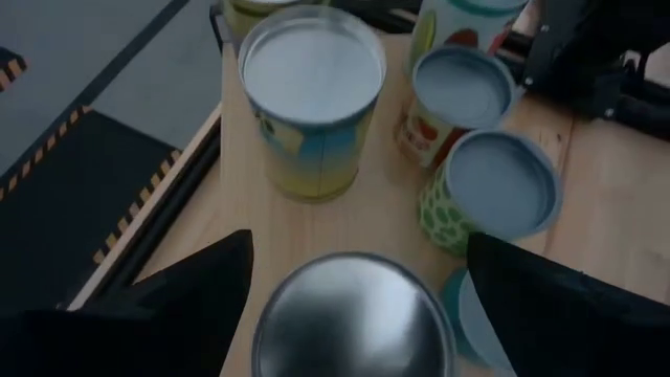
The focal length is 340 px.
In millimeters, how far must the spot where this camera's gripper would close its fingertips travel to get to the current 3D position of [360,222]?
121

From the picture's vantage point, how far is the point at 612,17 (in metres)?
0.351

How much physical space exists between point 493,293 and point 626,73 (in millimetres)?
527

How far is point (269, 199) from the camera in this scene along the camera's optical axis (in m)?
0.233

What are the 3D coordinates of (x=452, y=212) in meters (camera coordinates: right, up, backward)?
(0.062, -0.011, -0.183)

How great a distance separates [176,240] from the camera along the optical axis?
36.2 cm

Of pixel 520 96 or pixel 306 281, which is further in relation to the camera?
pixel 520 96

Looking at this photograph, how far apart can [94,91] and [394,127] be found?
64.51 inches

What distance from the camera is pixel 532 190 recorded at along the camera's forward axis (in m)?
0.186

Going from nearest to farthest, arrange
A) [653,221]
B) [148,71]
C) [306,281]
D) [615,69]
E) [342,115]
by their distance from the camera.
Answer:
[306,281], [342,115], [653,221], [615,69], [148,71]

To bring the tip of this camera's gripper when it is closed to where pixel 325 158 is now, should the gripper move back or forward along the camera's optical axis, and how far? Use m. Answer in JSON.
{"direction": "forward", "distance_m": 0.067}

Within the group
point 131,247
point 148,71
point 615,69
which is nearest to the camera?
point 131,247

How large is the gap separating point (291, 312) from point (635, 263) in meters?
0.451

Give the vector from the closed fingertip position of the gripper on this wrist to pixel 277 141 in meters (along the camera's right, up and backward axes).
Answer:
(-0.039, 0.043, -0.056)

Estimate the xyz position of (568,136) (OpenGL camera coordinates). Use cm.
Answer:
(30.5, 7.3, -44.2)

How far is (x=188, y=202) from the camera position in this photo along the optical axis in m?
0.379

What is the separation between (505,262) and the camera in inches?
3.48

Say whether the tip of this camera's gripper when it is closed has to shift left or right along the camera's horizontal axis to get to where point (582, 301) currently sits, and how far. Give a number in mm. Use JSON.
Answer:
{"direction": "right", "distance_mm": 38}

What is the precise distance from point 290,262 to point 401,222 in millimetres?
79

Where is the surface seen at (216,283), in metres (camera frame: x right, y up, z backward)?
(-0.028, -0.021, -0.078)

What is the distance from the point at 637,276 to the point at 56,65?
2026mm

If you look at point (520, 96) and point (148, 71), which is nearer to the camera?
point (520, 96)

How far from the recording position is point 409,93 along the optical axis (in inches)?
8.44

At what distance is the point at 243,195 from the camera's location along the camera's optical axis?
0.765 feet

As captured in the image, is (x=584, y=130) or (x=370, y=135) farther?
(x=584, y=130)

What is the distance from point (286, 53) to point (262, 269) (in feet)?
0.424

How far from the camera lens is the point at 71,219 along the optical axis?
1.204 metres
